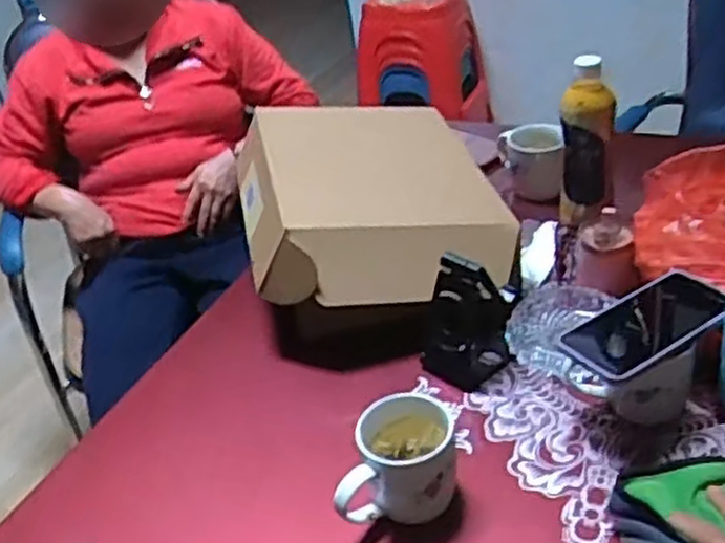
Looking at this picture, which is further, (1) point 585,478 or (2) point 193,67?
(2) point 193,67

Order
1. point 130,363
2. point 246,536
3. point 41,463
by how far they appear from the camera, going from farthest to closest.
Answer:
point 41,463 → point 130,363 → point 246,536

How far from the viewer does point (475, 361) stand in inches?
33.25

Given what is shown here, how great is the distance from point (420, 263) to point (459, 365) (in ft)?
0.366

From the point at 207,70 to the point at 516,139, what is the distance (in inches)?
25.76

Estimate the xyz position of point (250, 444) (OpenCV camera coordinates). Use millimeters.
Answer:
(-102, 158, 759)

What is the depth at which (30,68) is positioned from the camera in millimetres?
1528

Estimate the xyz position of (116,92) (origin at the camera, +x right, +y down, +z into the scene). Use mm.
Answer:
(-434, -317, 1490)

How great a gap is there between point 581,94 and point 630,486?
1.489 feet

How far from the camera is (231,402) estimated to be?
0.803 meters

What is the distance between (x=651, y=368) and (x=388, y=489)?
0.244 meters

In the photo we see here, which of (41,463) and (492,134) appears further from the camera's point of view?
(41,463)

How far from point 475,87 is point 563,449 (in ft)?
7.297

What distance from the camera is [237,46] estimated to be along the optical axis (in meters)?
1.578

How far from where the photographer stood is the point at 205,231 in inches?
58.81

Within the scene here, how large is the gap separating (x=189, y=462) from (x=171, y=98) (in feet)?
3.107

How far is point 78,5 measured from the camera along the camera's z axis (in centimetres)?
151.1

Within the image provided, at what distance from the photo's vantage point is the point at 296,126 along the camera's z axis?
3.624 ft

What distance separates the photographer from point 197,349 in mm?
889

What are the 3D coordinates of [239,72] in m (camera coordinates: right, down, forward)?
(-0.235, -0.382, 1.603)

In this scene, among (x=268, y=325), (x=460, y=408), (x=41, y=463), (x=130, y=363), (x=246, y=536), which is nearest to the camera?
(x=246, y=536)

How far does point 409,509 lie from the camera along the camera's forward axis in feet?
2.213
